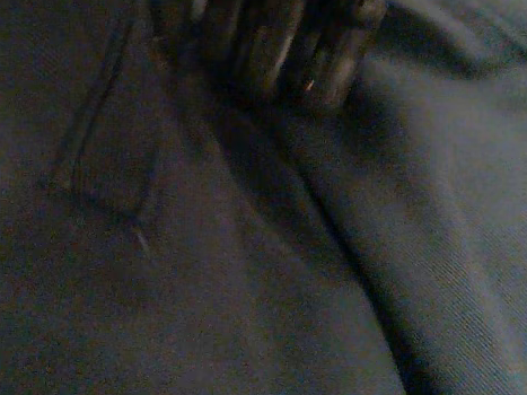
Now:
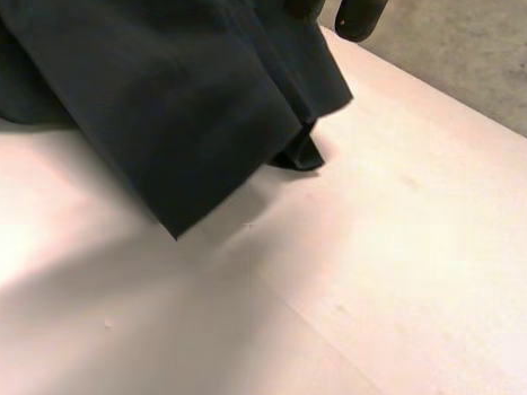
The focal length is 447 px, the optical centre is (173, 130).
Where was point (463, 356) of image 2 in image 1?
out of view
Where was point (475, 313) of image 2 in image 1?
out of view
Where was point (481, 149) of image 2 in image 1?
out of view
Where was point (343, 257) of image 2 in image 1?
out of view
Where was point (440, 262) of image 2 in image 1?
out of view
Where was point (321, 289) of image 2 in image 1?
out of view
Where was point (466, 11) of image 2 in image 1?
out of view
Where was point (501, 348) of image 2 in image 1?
out of view
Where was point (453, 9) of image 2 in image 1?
out of view
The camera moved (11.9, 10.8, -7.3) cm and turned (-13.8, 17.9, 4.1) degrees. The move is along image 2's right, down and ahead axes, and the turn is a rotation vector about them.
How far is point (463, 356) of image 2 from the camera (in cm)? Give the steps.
Same point in image 1: out of view, so can't triangulate
Estimated depth: about 30.0 cm
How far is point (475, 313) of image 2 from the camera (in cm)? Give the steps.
Same point in image 1: out of view, so can't triangulate
Estimated depth: about 33.0 cm
